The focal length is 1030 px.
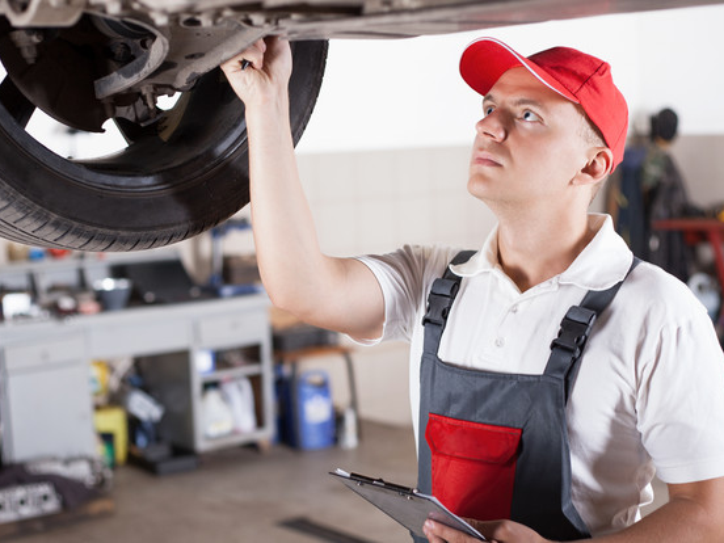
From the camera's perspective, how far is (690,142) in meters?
7.46

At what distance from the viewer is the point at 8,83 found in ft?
5.57

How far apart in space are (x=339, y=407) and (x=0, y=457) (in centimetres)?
222

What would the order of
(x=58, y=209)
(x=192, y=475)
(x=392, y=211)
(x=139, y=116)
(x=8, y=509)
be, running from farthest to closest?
(x=392, y=211) → (x=192, y=475) → (x=8, y=509) → (x=139, y=116) → (x=58, y=209)

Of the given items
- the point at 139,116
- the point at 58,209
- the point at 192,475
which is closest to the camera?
the point at 58,209

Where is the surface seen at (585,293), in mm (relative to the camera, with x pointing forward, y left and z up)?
(1604, -345, -33)

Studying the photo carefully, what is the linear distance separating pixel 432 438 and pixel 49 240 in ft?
2.20

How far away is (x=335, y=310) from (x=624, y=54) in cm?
657

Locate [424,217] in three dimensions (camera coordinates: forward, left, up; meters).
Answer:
(6.79, -0.41, 0.36)

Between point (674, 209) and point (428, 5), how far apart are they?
6465mm

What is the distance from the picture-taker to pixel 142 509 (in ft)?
15.2

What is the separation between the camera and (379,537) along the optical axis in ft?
14.0

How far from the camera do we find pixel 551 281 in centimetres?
164

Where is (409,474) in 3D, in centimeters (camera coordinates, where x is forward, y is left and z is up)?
(514, -24, -101)

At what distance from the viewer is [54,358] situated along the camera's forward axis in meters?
4.78

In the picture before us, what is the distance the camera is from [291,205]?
60.5 inches

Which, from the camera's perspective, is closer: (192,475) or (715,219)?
(192,475)

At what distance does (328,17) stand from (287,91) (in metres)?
0.35

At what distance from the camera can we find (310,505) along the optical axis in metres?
4.69

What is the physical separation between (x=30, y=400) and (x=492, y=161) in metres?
3.63

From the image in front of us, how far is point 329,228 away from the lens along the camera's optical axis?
248 inches

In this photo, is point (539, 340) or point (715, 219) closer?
point (539, 340)

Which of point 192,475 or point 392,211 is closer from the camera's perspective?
point 192,475
